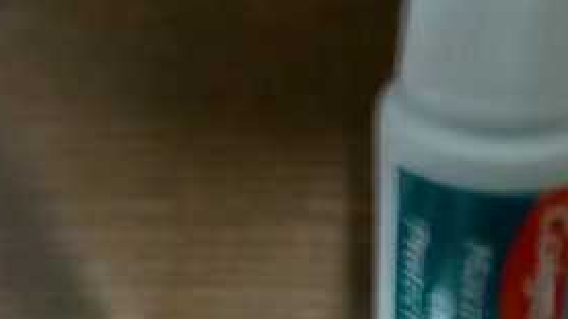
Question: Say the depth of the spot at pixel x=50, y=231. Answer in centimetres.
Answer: 9.7 cm

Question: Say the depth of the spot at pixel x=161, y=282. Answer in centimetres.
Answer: 9.7 cm

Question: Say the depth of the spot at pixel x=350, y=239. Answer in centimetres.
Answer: 8.7 cm

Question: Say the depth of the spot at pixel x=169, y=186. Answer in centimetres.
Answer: 8.9 cm

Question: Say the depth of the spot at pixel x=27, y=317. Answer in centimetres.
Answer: 10.5 cm

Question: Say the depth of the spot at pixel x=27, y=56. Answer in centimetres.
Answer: 8.4 cm

